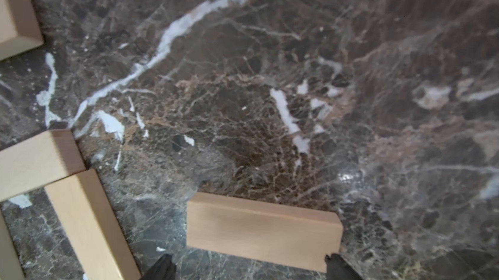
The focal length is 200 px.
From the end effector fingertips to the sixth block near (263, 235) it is 0.02m.
